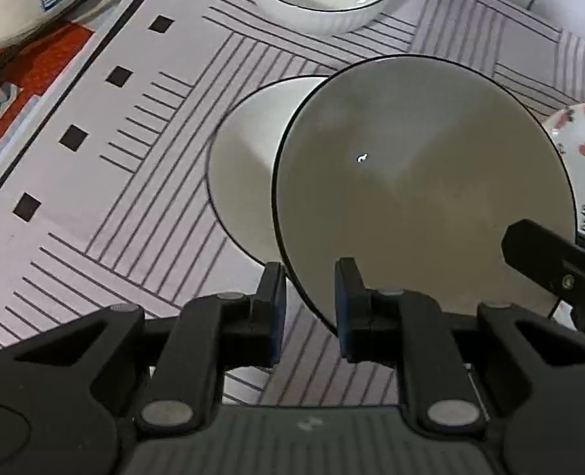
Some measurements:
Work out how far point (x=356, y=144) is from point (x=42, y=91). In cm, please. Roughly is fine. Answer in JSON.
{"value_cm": 25}

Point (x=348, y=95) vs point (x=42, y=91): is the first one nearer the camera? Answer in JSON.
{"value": true}

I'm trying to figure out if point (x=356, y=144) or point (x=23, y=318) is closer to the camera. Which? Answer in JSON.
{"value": "point (x=356, y=144)"}

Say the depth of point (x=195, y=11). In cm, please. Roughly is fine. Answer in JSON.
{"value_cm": 35}

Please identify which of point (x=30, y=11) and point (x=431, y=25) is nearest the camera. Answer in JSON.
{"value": "point (x=30, y=11)"}

